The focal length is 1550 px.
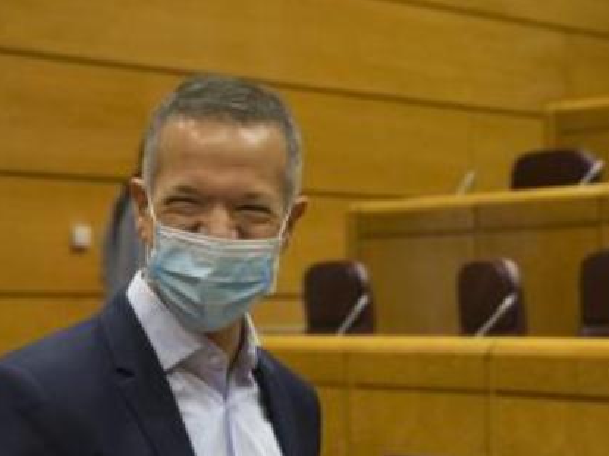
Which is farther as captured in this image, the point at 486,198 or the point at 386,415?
the point at 486,198

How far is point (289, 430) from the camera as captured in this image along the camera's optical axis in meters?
1.26

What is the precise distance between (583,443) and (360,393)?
0.82m

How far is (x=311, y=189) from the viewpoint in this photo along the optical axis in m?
6.53

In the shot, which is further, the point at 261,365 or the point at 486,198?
the point at 486,198

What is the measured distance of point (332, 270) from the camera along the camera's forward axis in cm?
501

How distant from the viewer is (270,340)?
4.36 m

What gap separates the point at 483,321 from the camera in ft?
14.7

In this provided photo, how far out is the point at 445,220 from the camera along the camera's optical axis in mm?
5506

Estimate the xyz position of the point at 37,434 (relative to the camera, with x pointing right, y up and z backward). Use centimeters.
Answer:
(-18, -14, -109)

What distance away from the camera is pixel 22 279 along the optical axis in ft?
19.0

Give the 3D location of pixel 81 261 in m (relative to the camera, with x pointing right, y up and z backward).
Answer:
(-0.81, -0.13, -5.93)

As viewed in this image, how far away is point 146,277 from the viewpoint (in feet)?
3.96

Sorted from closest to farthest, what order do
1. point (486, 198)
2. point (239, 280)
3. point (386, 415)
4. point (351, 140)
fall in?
point (239, 280), point (386, 415), point (486, 198), point (351, 140)

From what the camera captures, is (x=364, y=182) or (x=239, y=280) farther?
(x=364, y=182)

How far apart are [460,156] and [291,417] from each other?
590cm

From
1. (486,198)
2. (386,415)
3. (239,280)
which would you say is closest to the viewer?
(239,280)

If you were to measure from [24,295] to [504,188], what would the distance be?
7.87 feet

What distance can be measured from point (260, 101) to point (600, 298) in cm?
317

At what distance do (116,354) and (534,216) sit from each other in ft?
13.5

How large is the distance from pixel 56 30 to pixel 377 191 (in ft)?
5.25

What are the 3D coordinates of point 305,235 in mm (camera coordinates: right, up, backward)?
(9, -30, -6400)

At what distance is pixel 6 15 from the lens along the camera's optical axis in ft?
19.0
